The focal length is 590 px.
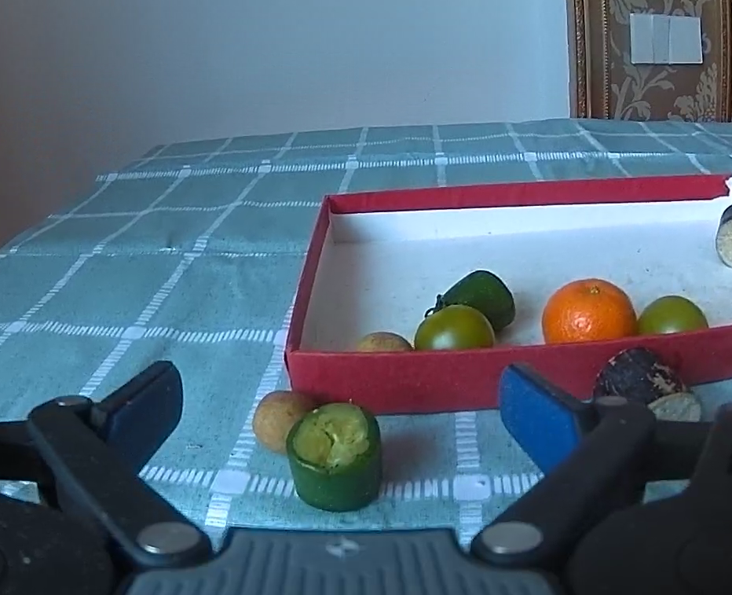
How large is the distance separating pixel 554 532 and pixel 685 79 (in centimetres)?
111.5

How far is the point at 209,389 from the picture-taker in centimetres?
27.0

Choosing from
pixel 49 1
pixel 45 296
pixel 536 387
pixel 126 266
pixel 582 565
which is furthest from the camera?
pixel 49 1

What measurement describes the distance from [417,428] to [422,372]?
0.026 metres

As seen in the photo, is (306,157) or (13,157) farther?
(13,157)

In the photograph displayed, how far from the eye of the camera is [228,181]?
0.566 metres

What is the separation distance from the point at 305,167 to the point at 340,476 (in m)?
0.455

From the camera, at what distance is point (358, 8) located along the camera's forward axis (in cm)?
83.9

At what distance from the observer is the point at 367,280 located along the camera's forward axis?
1.157 ft

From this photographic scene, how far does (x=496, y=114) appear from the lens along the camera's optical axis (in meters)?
0.937

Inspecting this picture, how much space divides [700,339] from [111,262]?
378mm

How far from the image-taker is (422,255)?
1.236ft

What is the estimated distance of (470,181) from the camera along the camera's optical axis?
20.46 inches

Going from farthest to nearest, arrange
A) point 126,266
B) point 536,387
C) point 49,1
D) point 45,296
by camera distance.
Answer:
1. point 49,1
2. point 126,266
3. point 45,296
4. point 536,387

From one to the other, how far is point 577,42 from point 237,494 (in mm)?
891

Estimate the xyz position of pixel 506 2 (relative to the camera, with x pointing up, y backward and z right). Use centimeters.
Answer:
(47.5, -85.3, 23.5)

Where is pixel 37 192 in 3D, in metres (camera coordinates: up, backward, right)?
(0.167, -0.879, -0.562)

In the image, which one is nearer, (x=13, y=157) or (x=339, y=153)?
(x=339, y=153)

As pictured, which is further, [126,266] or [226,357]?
[126,266]

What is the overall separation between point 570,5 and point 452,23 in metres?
0.201

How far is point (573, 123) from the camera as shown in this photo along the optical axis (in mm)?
682

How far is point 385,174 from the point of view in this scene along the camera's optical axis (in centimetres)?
55.2

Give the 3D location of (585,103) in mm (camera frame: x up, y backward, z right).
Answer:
(317, -897, 373)
